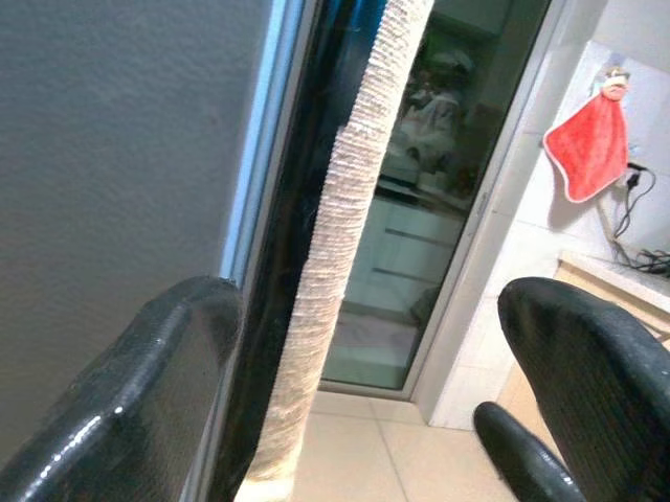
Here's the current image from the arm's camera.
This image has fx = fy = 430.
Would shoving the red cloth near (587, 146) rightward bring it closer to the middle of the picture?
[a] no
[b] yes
a
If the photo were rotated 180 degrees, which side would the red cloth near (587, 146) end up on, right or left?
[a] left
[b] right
a
